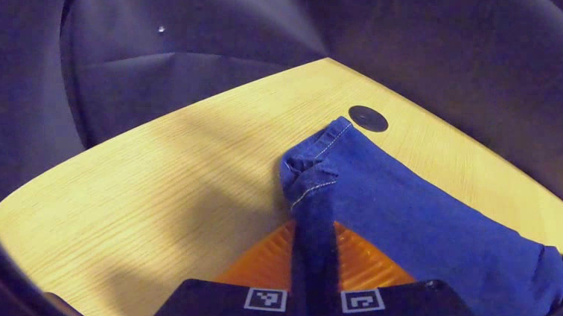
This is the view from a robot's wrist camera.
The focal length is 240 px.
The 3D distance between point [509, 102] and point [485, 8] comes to 6.0 inches.
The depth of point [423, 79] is 11.1 inches.
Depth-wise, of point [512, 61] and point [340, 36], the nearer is point [512, 61].
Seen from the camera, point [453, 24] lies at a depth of 7.4 inches.
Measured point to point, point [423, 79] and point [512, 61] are 5.6 inches apart.
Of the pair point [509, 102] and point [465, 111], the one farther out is point [465, 111].
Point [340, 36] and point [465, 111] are 9.3 inches apart.
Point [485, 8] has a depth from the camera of 5.6 inches.
